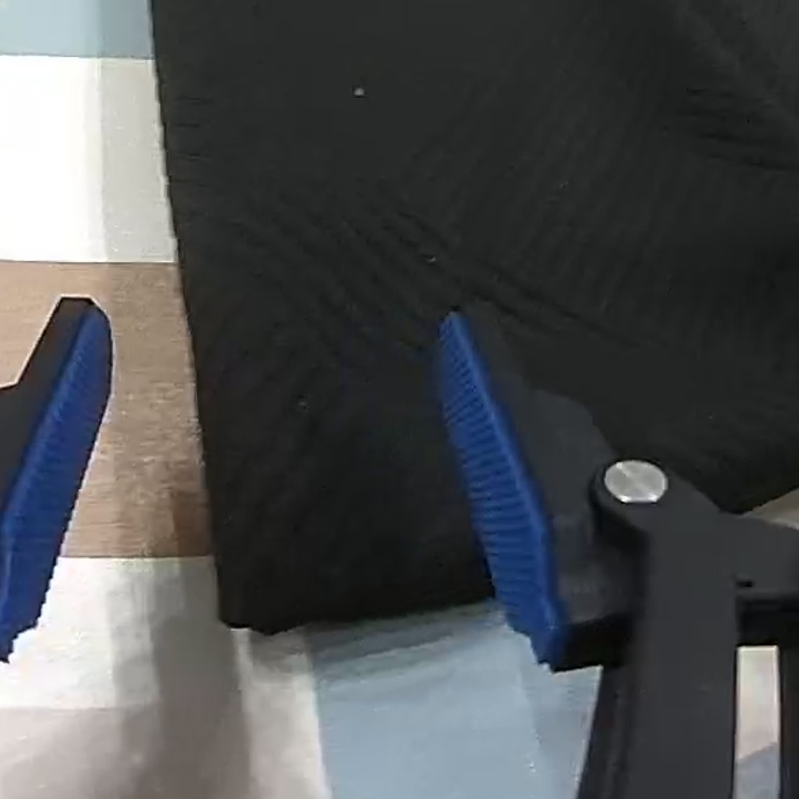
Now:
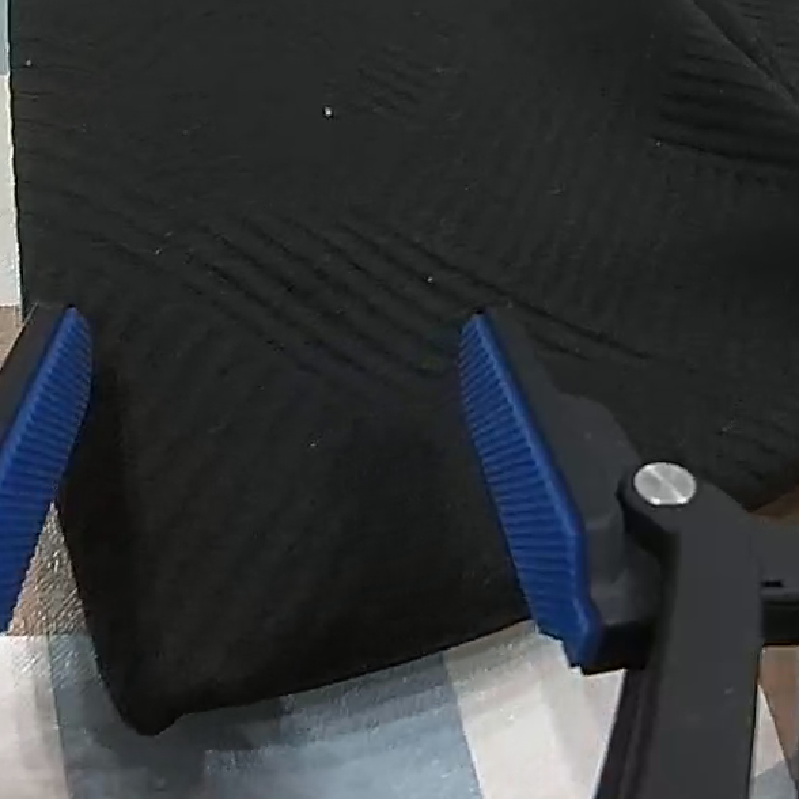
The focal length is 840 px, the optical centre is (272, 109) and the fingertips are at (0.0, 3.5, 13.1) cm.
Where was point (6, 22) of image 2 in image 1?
[147, 12]
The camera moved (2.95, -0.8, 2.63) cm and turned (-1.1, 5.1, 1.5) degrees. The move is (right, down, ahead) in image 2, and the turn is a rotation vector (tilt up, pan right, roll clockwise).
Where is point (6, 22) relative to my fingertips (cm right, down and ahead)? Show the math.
In image 1: (147, 12)
Lens distortion: too large to triangulate
Depth by eye ≈ 22.1 cm
Right of the camera ≈ -7.3 cm
Down from the camera ≈ -2.4 cm
Offset = (right, down, depth) - fingertips = (-7.3, -2.4, 22.1) - (0.0, 3.5, 13.1) = (-7.3, -5.9, 9.0) cm
If I closed now, would that point be between the fingertips? no
